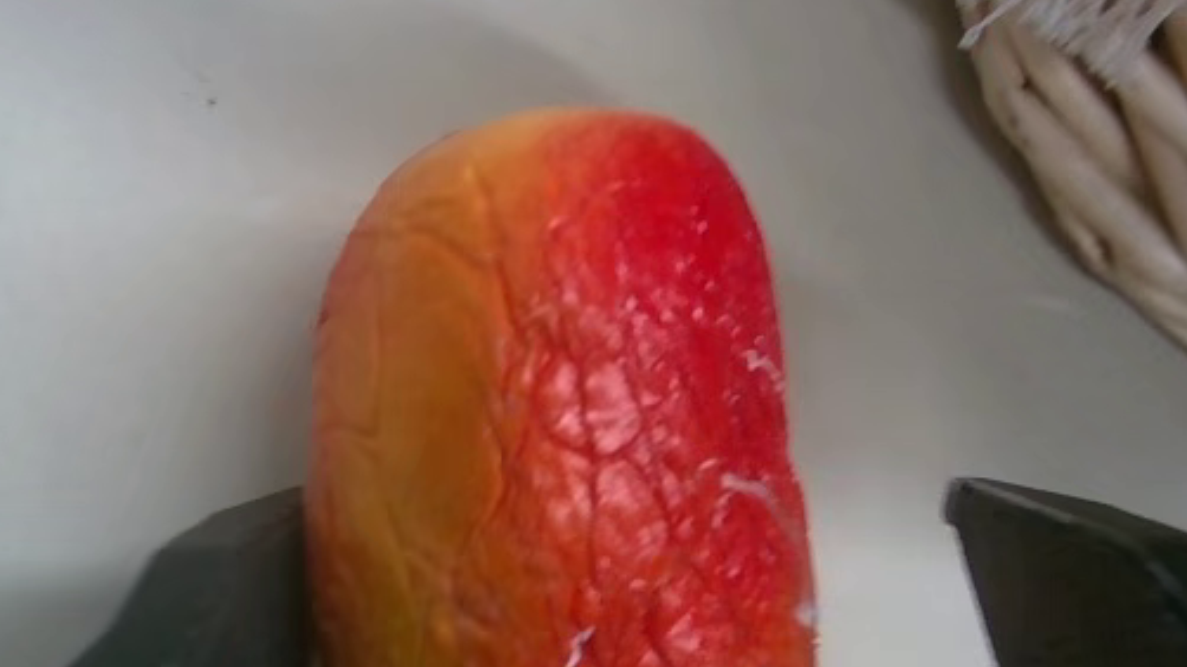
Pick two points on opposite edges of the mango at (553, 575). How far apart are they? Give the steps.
Physical size ≈ 4.1 cm
Edge pixels: (314, 603), (810, 546)
Size in the image = √((810 − 314)² + (603 − 546)²) = 499 px
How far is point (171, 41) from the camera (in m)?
0.106
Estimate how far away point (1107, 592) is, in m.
0.074
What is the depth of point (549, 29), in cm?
12.1
